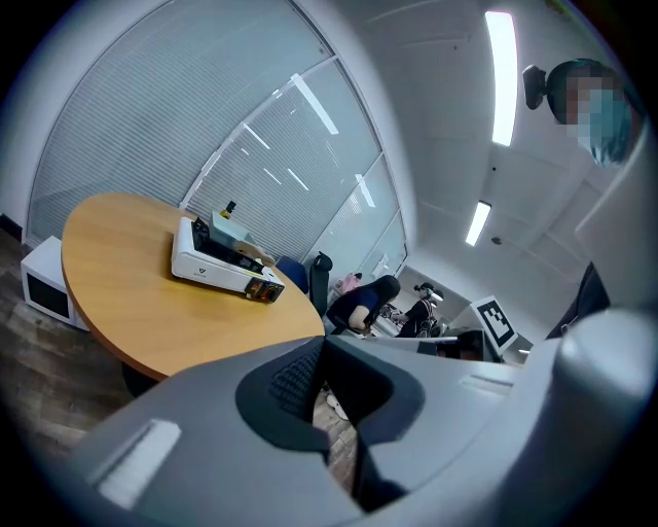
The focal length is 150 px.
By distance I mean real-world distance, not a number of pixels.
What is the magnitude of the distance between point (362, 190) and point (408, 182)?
3.652 feet

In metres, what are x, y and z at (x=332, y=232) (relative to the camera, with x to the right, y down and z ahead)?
(0.049, -0.312, 1.586)

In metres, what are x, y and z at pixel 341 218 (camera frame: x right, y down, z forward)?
(0.145, -0.454, 1.578)

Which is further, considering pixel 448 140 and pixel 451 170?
pixel 451 170

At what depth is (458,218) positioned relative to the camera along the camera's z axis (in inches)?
88.78

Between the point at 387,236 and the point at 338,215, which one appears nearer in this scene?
the point at 338,215

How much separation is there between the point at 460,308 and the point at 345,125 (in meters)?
3.931

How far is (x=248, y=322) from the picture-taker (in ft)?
1.076

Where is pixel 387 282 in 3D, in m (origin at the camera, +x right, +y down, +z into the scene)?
(0.532, 0.184, 1.336)

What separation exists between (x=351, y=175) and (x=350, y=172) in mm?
36

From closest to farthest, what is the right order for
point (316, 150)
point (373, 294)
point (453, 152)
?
1. point (316, 150)
2. point (373, 294)
3. point (453, 152)

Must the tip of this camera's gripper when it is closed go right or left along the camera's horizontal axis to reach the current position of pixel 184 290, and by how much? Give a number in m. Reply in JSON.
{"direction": "left", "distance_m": 0.307}

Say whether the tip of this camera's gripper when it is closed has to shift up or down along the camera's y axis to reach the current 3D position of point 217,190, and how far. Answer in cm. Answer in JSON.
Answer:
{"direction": "up", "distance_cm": 48.9}

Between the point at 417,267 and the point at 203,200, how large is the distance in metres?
4.037

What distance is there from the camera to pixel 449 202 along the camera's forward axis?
7.073ft

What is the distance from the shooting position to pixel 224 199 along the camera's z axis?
833 mm

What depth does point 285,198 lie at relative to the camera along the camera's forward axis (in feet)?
3.593

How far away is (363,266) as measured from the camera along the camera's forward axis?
2.370 meters

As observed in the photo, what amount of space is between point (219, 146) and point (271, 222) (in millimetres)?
623

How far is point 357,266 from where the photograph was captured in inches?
88.66

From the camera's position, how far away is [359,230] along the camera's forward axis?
6.123ft

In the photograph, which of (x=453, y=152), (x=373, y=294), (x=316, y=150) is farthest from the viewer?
(x=453, y=152)

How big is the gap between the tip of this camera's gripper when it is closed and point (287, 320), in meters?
0.408

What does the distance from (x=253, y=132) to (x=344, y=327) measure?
1.545 meters

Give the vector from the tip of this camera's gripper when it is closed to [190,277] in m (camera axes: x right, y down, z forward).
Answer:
(-0.304, -0.020, 0.160)

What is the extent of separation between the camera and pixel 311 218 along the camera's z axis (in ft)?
4.381

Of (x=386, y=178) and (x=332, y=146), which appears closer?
(x=332, y=146)
